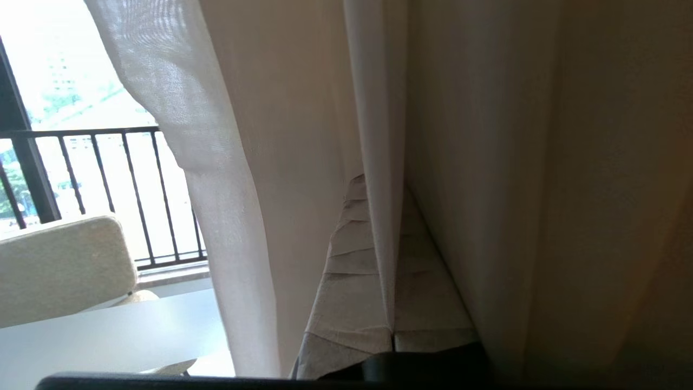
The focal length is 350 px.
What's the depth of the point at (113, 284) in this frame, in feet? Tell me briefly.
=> 4.7 ft.
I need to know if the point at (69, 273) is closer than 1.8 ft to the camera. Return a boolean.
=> False
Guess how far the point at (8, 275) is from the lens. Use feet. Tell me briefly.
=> 3.9 ft or so.
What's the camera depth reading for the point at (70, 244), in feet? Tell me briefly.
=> Depth: 4.3 ft.
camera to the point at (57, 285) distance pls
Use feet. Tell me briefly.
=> Approximately 4.3 ft.
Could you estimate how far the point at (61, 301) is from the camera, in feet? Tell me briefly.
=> About 4.3 ft.
